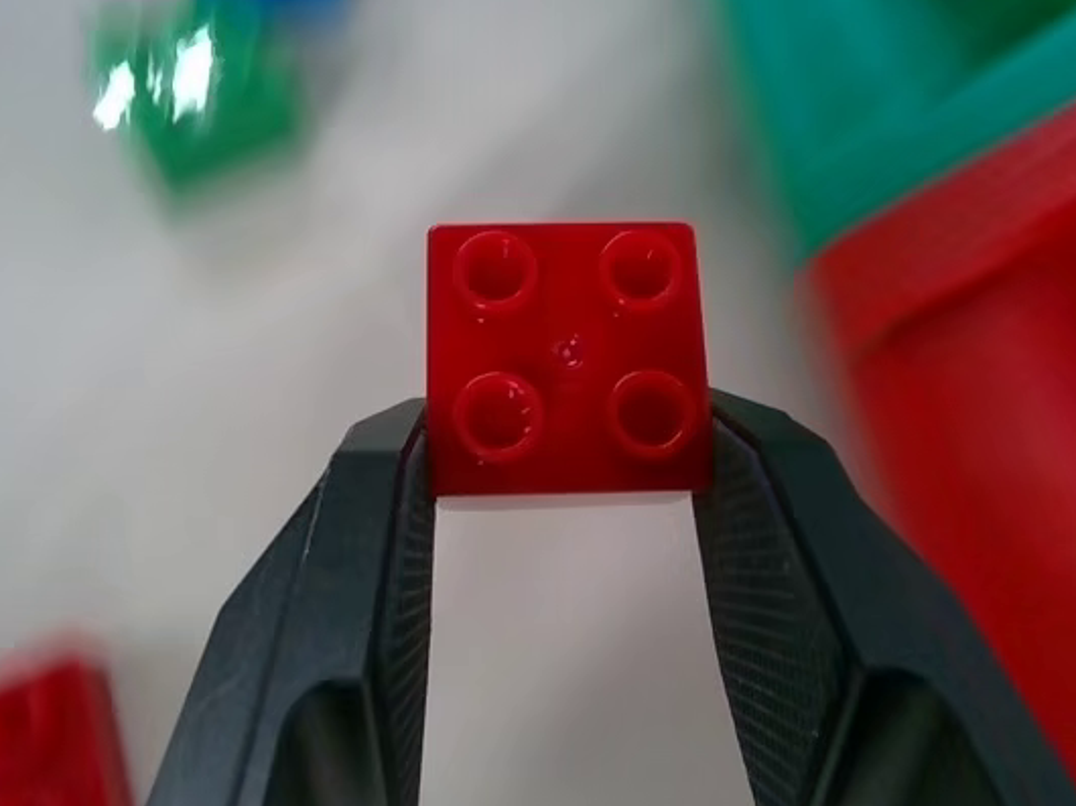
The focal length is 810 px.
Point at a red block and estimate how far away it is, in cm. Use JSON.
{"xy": [571, 358], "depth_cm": 9.2}
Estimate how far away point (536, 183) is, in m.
0.18
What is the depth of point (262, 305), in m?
0.17
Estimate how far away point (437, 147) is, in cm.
19.0
